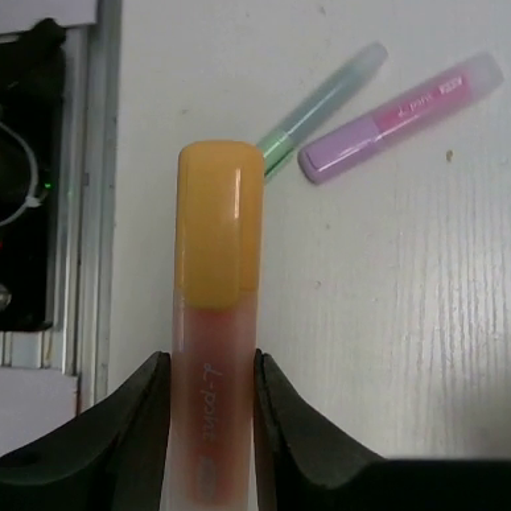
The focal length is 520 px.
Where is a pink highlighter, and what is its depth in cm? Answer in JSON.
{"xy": [400, 119], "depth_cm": 29.1}
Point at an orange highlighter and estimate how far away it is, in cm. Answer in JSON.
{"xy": [215, 247], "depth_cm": 13.3}
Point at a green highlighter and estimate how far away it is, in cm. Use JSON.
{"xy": [321, 108], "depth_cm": 30.2}
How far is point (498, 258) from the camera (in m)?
0.29
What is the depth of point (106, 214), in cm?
34.4
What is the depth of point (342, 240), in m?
0.31
